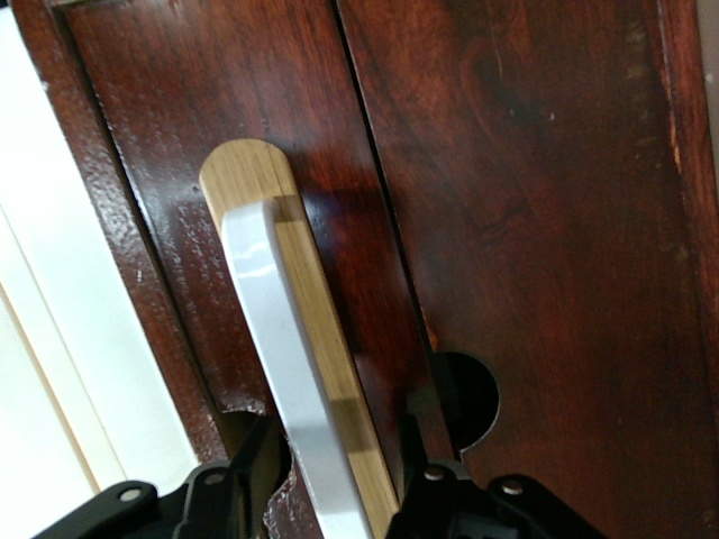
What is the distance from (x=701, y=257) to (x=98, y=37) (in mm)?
214

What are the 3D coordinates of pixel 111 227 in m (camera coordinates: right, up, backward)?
(-0.085, 0.016, -0.146)

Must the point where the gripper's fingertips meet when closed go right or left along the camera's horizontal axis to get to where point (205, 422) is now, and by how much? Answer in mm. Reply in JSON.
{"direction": "left", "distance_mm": 47}

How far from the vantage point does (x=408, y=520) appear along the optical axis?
0.088 meters

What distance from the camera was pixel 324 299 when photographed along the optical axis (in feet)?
0.482

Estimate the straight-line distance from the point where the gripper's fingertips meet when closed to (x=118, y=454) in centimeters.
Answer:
8.2

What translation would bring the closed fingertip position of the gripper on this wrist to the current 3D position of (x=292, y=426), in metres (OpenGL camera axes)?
(-0.009, 0.008, 0.035)

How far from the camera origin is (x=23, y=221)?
5.71 inches

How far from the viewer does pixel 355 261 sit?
151 millimetres

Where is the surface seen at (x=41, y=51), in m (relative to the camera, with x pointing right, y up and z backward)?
(-0.099, 0.069, -0.133)

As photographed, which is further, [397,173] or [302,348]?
[397,173]

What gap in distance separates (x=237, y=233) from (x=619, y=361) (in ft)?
0.470

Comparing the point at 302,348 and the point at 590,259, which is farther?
the point at 590,259

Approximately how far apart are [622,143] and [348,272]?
0.334 feet

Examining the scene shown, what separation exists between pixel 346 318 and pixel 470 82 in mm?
88

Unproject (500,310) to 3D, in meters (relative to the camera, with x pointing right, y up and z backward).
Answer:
(0.049, -0.012, -0.156)

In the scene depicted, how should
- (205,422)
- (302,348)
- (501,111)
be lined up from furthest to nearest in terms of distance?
(205,422)
(501,111)
(302,348)

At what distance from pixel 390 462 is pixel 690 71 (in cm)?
17.1

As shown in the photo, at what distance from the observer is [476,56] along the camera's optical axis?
138mm

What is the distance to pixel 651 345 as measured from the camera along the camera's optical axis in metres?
0.160

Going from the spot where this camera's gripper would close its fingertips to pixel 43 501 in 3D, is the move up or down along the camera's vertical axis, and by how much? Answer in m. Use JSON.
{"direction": "down", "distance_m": 0.035}

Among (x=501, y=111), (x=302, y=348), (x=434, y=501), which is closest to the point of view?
(x=434, y=501)

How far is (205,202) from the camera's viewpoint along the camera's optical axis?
14.6cm

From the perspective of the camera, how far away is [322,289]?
0.146m

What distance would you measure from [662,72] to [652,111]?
12 mm

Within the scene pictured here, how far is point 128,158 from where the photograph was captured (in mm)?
142
